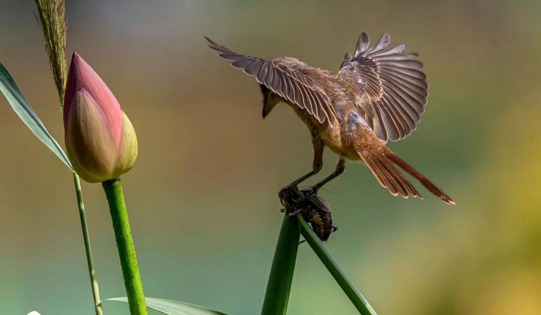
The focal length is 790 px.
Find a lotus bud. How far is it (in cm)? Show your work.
Pixel: (96, 126)
Edge pixels: (74, 52), (111, 178)
Size in pixels = sqrt((111 - 74)^2 + (178 - 52)^2) = 131 px
Real size ≈ 10.3 cm
Distance from the camera = focal length * real size / size in pixels = 790 * 10.3 / 131 = 62.1 cm
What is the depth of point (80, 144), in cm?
61.8
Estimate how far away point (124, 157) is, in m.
0.628
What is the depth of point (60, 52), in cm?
64.9
